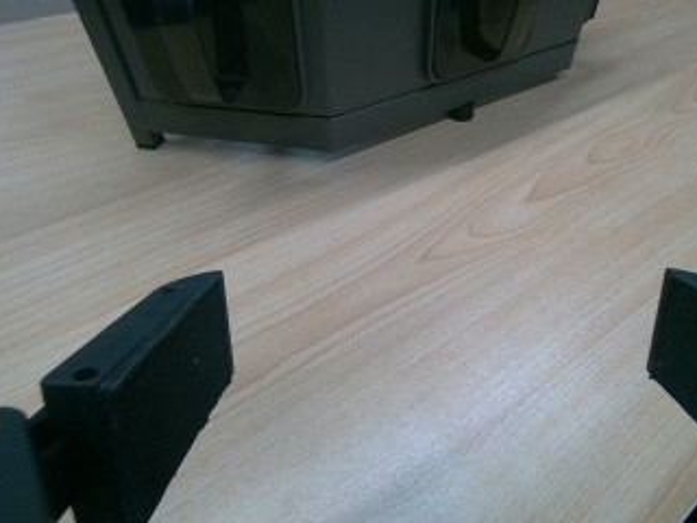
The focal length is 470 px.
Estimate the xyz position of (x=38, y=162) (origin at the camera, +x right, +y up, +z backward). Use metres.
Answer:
(-0.168, 0.054, -0.271)

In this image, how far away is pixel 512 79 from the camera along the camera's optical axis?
29.8 centimetres

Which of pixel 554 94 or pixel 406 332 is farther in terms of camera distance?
pixel 554 94

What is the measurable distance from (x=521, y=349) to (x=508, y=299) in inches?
0.95

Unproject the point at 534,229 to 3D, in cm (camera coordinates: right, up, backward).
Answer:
(8.7, 1.5, -21.5)

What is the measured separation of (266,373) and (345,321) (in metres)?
0.035

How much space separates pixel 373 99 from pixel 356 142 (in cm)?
2.4

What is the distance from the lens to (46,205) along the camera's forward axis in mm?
241

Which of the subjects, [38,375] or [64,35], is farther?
[64,35]

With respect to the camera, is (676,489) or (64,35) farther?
(64,35)

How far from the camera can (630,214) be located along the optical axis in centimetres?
21.9

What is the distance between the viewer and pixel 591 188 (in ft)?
0.771

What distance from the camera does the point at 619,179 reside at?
239 millimetres

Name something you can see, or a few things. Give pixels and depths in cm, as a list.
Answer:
- rack (340, 66): 21.9 cm

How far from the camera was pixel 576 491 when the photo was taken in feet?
0.434

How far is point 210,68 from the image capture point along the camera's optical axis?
8.00 inches

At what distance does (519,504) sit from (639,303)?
0.323ft

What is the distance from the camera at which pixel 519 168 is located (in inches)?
9.86
